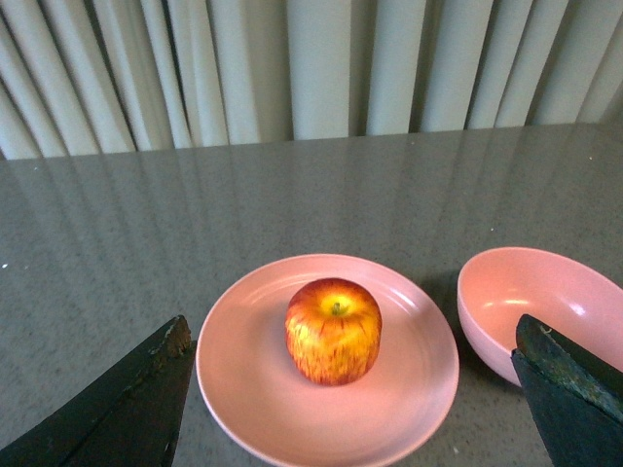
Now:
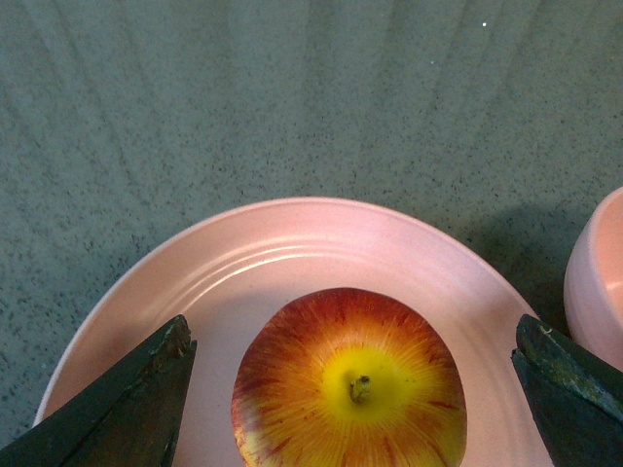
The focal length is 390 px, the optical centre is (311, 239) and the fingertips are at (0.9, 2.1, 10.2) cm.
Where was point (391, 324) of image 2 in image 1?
[351, 288]
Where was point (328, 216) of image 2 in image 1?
[339, 264]
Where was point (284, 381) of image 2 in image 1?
[306, 301]
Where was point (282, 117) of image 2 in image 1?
[321, 218]
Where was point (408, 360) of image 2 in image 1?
[356, 299]
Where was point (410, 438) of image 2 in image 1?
[351, 320]
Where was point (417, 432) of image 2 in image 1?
[354, 319]
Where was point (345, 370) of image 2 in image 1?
[330, 301]
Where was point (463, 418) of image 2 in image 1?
[375, 320]
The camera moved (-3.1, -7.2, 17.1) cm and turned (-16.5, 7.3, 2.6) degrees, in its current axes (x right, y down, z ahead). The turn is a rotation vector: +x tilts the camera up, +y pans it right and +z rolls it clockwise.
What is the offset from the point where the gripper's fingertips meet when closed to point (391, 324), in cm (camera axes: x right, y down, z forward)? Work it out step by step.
Same point in image 1: (351, 288)
Lens distortion: small
Corrected for the turn = (351, 288) rotated by (16.5, -7.3, -2.6) degrees = (301, 174)
Disparity in y = 174 - 324 = -150 px
Pixels from centre = 174 - 239 = -65 px
Depth = (focal length * move down - pixels from centre * move ahead) / disparity = (390 * (-7.2) - (-65) * 17.1) / (-150) = (-2808 - (-1111.5)) / (-150) = -1696.5 / (-150) = 11.3 cm
Right of the camera = (x - centre x) * depth / focal length = (391 - 311) * 11.3 / 390 = 2.3 cm
Down from the camera = (y - centre y) * depth / focal length = (324 - 239) * 11.3 / 390 = 2.5 cm
Offset = (right, down, depth) - fingertips = (2.3, 2.5, 11.3) - (0.9, 2.1, 10.2) = (1.4, 0.4, 1.1) cm
Between the fingers? maybe
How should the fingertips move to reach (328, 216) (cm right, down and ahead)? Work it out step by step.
Same point in image 1: (339, 264)
Lens distortion: small
Corrected for the turn = (339, 264) rotated by (16.5, -7.3, -2.6) degrees = (288, 150)
Disparity in y = 150 - 216 = -66 px
Pixels from centre = 150 - 239 = -89 px
Depth = (focal length * move down - pixels from centre * move ahead) / disparity = (390 * (-7.2) - (-89) * 17.1) / (-66) = (-2808 - (-1521.9)) / (-66) = -1286.1 / (-66) = 19.5 cm
Right of the camera = (x - centre x) * depth / focal length = (328 - 311) * 19.5 / 390 = 0.8 cm
Down from the camera = (y - centre y) * depth / focal length = (216 - 239) * 19.5 / 390 = -1.1 cm
Offset = (right, down, depth) - fingertips = (0.8, -1.1, 19.5) - (0.9, 2.1, 10.2) = (-0.1, -3.2, 9.3) cm
Between the fingers? no
